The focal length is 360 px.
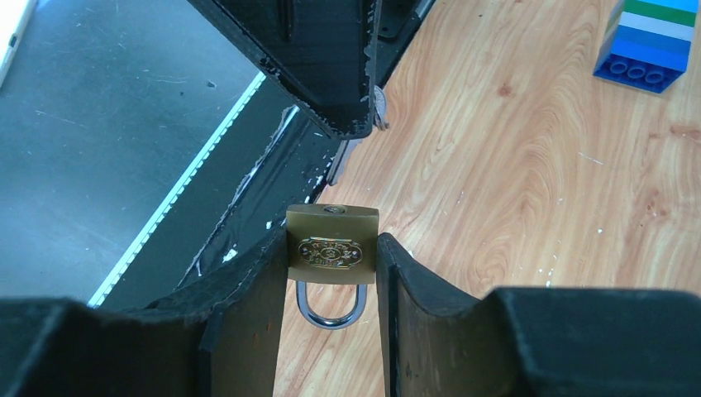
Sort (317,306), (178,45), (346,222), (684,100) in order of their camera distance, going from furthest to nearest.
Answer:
(178,45)
(684,100)
(317,306)
(346,222)

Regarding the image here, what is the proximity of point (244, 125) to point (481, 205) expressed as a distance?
0.250m

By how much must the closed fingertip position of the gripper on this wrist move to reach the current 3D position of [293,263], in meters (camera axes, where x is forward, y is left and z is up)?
(-0.032, 0.012, -0.004)

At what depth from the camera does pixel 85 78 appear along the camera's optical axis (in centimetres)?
41.9

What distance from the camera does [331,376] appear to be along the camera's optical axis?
0.280 meters

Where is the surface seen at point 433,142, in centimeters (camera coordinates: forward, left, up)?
(35.1, -8.6, 5.3)

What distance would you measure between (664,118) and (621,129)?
4.3 centimetres

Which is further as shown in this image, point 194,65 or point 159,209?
point 194,65

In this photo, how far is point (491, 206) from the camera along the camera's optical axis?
0.322m

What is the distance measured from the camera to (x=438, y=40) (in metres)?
0.400

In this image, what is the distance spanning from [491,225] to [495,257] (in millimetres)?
29

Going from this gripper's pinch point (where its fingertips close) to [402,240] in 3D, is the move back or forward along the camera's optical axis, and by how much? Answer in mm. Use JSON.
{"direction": "forward", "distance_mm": 167}

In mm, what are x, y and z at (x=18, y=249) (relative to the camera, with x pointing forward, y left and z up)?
(343, 321, -52)

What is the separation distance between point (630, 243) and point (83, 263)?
19.38 inches

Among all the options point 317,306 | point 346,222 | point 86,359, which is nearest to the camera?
point 86,359

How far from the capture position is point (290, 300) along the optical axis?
113 mm

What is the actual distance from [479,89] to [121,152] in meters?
0.383

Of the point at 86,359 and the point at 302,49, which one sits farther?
the point at 302,49

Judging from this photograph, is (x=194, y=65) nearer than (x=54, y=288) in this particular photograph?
No

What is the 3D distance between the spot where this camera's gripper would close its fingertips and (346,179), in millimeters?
197

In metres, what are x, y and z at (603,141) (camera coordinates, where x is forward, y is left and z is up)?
(0.336, -0.246, 0.052)

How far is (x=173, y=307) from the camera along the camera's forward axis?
0.073 meters

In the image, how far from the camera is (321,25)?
0.089 metres

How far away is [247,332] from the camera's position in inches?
2.67

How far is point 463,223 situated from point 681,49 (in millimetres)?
267

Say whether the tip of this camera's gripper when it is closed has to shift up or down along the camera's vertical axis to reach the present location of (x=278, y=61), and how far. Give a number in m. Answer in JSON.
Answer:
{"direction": "up", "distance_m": 0.053}

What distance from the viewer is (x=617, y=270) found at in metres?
0.292
